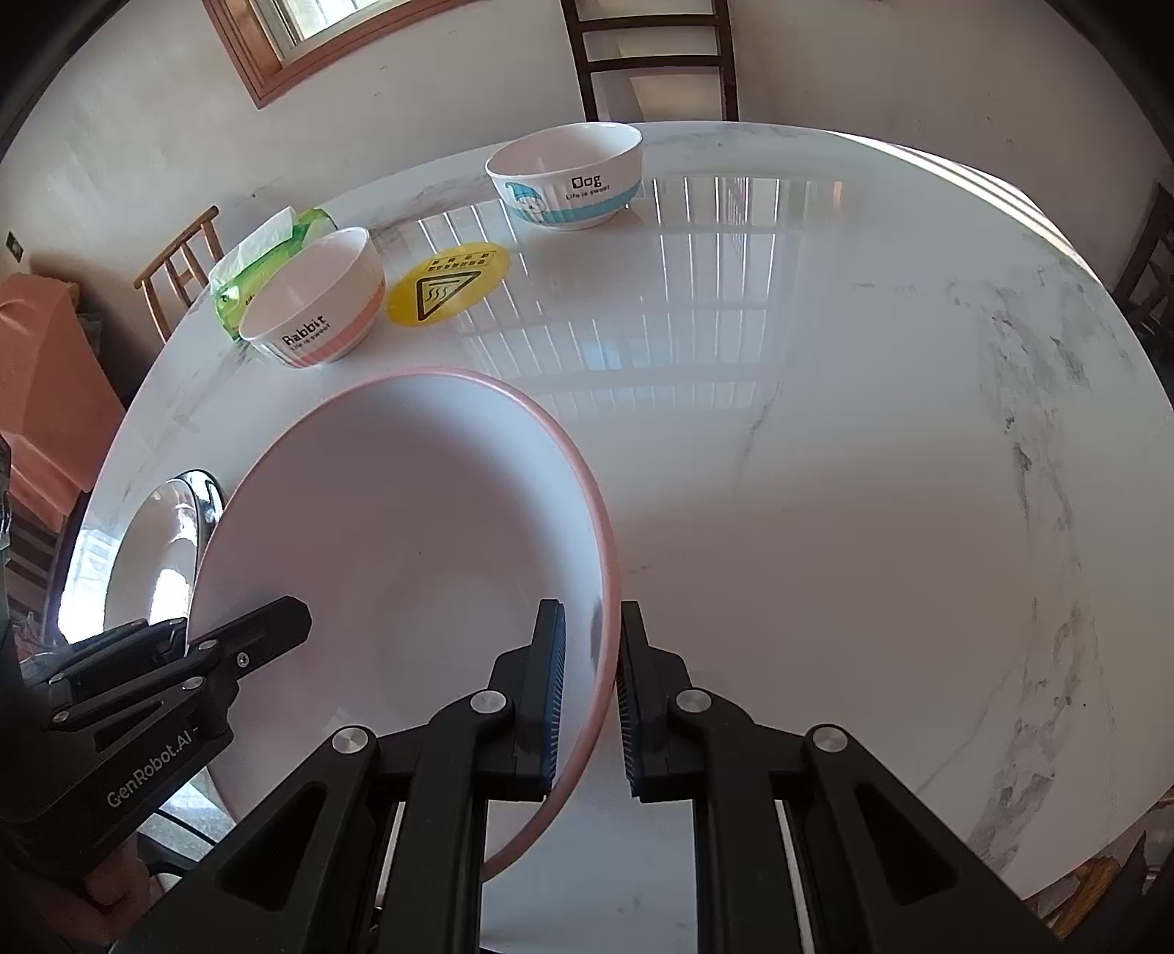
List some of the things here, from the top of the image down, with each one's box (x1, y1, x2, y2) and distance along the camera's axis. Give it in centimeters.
1. white dog bowl: [486, 123, 642, 230], 23.1 cm
2. white dog bowl: [239, 227, 385, 368], 22.2 cm

